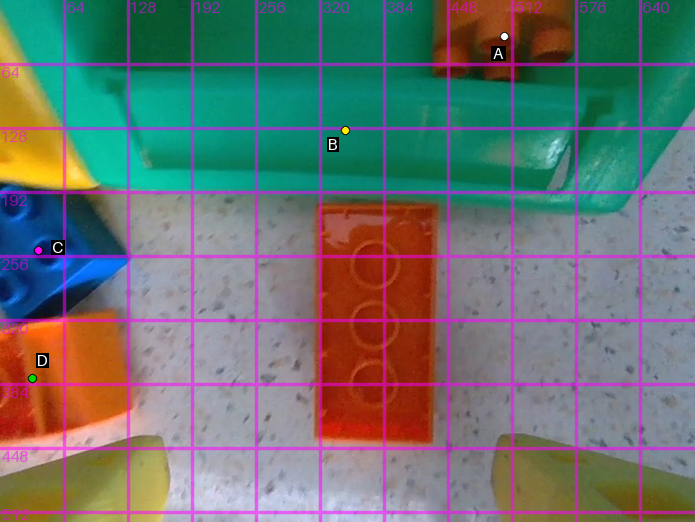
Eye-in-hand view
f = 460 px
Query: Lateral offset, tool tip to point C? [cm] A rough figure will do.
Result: Left: 8 cm.
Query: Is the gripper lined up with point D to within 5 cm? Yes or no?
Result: No.
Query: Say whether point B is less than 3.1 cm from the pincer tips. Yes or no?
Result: No.
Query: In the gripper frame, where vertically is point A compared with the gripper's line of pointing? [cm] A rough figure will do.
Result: Up: 8 cm.
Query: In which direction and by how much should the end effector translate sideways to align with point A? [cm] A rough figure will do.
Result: Right: 4 cm.
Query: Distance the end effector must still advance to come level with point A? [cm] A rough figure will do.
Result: 4 cm.
